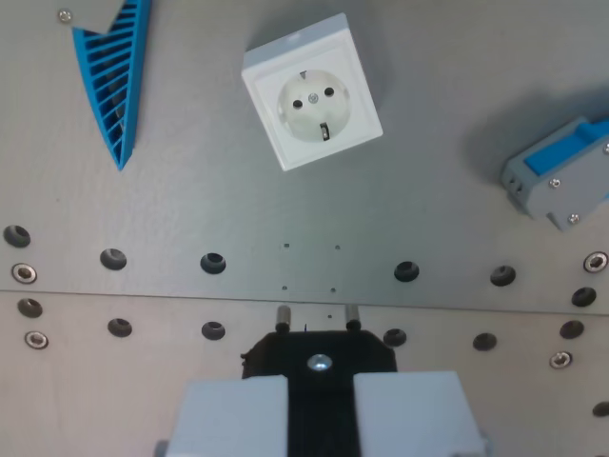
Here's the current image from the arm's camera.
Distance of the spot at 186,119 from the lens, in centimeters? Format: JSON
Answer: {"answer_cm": 36.1}
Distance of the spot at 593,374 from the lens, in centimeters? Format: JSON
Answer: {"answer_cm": 47.2}
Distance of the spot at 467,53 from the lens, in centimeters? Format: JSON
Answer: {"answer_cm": 34.8}
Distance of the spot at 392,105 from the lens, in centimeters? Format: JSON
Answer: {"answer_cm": 36.1}
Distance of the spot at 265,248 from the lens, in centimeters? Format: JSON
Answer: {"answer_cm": 40.6}
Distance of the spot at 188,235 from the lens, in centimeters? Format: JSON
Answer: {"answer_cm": 40.0}
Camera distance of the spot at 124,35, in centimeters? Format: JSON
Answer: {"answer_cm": 31.2}
